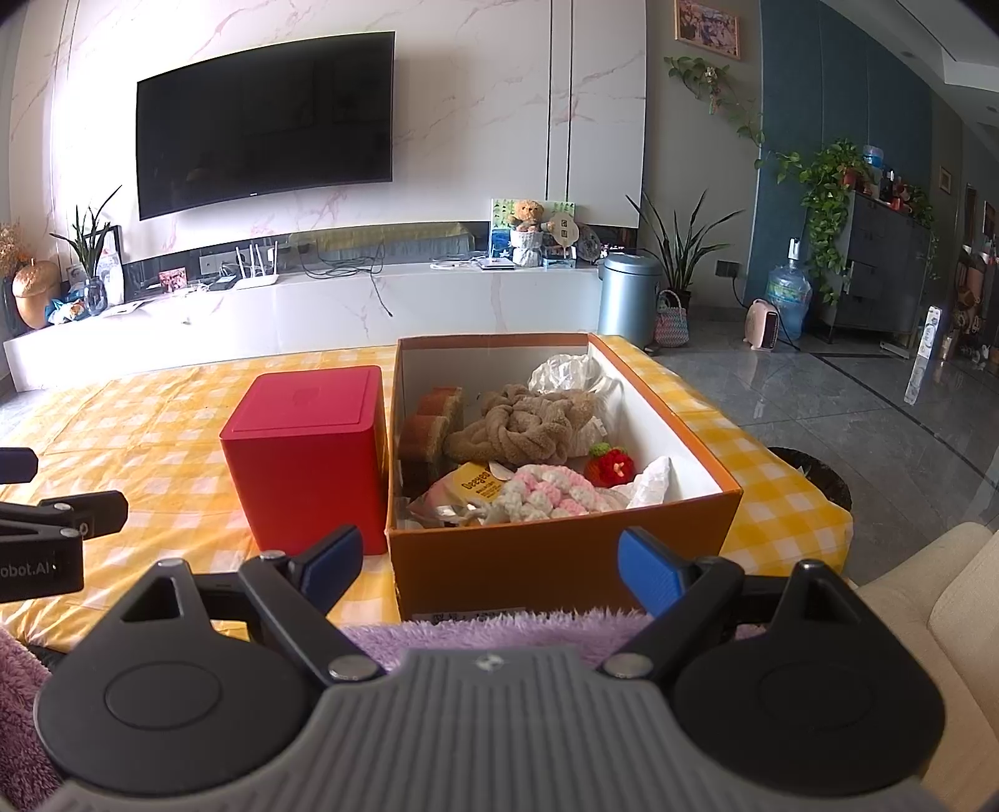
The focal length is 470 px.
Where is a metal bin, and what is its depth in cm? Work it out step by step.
Position in the image: (627, 300)
Edge pixels: (600, 296), (656, 304)
Size in the image = sqrt((656 - 600)**2 + (304 - 296)**2) = 57 px
Real size ~ 23.5 cm
Depth = focal length * real size / size in the image = 470 * 23.5 / 57 = 193.8 cm
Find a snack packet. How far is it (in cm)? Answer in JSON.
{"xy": [472, 484], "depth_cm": 36.1}
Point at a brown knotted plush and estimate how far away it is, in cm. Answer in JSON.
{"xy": [524, 425], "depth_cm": 40.8}
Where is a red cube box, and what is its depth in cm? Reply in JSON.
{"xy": [310, 455], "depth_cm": 31.2}
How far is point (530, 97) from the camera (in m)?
1.737
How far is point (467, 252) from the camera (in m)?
2.073
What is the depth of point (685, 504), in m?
0.250
